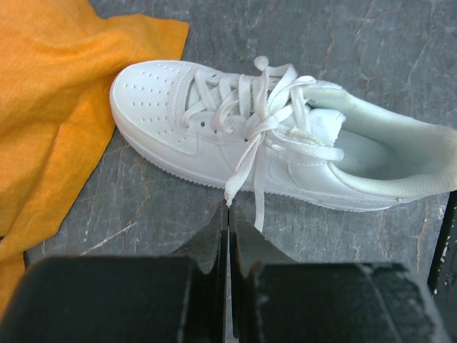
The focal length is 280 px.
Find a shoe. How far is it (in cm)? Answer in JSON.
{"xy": [281, 132], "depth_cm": 18.4}
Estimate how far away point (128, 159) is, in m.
0.284
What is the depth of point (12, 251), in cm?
23.4
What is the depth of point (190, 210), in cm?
27.9
